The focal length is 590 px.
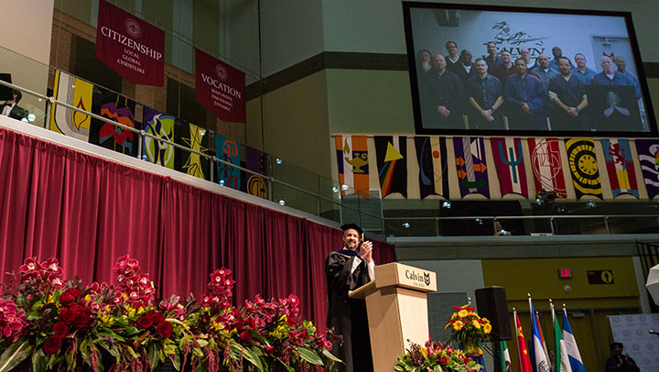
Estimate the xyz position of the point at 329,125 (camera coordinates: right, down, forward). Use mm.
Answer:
(-11, -1439, 13945)

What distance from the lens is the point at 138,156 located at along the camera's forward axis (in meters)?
7.21

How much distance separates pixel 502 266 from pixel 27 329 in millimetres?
10802

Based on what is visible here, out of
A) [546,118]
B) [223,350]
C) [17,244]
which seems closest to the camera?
[223,350]

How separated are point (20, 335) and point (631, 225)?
12.7 metres

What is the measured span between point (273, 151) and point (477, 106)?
5.17 meters

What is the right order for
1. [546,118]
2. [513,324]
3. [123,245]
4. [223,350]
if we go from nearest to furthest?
[223,350]
[123,245]
[513,324]
[546,118]

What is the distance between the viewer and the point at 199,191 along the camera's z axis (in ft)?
25.9

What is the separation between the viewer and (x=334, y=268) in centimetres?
493

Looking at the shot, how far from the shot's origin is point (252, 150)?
930 centimetres

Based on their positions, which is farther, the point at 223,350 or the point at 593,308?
the point at 593,308

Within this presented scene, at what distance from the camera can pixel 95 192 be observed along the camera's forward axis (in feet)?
21.4

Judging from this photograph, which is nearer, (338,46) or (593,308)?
(593,308)

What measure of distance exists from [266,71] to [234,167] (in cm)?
749

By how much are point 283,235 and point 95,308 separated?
6981 millimetres

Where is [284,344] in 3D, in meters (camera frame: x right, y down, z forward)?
(-0.20, 0.71, 2.66)

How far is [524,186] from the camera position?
46.3 ft

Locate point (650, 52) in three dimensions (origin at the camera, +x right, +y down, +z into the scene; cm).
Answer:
(854, -354, 1570)

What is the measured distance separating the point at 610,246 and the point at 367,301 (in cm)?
977

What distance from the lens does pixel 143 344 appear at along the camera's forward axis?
215 cm

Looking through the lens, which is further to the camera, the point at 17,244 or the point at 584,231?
the point at 584,231

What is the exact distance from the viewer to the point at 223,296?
2604mm

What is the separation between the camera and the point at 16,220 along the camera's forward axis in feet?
18.7
